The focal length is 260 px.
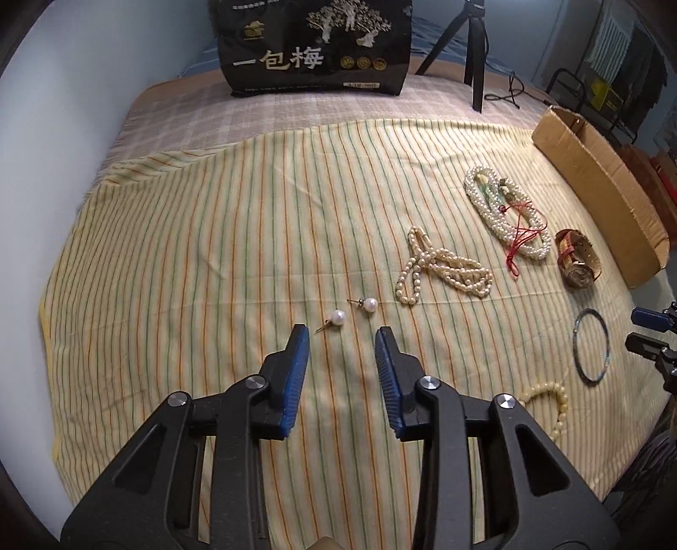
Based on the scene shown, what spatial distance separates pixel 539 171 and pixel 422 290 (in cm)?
24.1

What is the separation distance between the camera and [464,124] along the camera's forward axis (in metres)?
0.25

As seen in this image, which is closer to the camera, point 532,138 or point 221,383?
point 221,383

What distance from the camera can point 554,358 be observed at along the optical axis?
139mm

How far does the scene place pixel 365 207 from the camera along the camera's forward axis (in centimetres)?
18.9

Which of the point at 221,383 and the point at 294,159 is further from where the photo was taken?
the point at 294,159

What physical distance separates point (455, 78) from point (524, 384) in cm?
48.6

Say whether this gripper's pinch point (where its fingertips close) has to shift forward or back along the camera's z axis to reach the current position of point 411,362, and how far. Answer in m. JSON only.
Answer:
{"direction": "back", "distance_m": 0.044}

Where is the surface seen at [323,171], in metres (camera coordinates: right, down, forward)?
(-0.013, -0.077, 0.203)

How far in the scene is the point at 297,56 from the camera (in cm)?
23.3

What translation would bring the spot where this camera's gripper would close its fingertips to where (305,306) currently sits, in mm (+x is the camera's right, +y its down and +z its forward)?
(-20, -12, 22)

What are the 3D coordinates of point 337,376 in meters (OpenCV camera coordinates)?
(-0.001, 0.061, 0.136)

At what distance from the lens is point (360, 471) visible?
11.1 cm

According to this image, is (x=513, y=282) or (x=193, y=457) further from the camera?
(x=513, y=282)

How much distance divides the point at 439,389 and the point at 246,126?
0.917ft

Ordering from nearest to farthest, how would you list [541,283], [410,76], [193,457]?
1. [193,457]
2. [541,283]
3. [410,76]

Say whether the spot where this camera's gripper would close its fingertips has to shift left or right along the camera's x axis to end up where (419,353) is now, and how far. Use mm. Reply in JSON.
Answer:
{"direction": "right", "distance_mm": 47}

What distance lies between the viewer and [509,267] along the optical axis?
0.17m

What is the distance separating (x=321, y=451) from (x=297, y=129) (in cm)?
25.6

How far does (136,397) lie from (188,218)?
0.14 m

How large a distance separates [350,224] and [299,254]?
0.137ft

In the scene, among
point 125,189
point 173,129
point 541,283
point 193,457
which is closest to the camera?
point 193,457

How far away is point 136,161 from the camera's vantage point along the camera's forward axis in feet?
0.64

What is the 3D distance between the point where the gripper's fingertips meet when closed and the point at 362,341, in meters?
0.02

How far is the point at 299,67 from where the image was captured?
244mm

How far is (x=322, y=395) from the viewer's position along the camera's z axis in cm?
13.0

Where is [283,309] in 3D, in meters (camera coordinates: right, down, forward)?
(-0.033, 0.025, 0.151)
